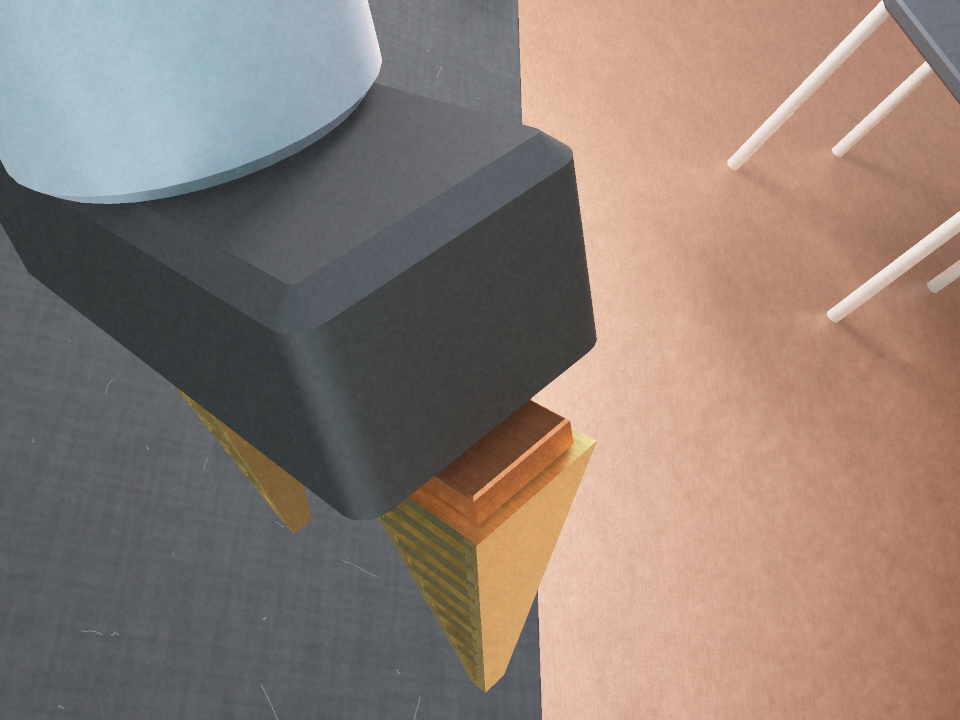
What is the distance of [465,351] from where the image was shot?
0.445 ft

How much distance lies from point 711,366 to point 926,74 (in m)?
0.896

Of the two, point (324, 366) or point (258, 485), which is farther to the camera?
point (258, 485)

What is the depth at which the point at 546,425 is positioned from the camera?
15.1 centimetres

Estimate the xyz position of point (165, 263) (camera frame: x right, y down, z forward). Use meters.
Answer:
(-0.044, -0.013, 0.134)

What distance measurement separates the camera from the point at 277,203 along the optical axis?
13.4 cm

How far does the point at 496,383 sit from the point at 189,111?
0.057 m

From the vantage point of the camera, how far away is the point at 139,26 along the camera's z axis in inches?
4.86

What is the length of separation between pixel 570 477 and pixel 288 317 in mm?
61

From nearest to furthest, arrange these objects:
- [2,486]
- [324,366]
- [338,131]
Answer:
[324,366] → [338,131] → [2,486]

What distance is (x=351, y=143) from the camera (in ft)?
0.474

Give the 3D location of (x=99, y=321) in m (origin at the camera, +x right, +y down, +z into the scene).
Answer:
(-0.073, -0.007, 0.186)

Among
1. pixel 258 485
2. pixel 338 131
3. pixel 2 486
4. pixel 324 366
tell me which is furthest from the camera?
pixel 2 486

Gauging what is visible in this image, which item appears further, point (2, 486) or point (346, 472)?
point (2, 486)

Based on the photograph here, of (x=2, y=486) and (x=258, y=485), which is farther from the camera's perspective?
(x=2, y=486)

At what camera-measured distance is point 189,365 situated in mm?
155

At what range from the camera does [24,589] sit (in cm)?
44.1

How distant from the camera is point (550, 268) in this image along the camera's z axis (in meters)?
0.142

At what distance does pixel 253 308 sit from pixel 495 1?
0.791 metres

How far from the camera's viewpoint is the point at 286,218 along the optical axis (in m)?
0.130

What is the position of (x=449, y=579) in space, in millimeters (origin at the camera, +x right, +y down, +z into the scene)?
(-5, 38, 169)

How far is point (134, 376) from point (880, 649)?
4.437ft

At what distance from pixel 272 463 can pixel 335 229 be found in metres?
0.137
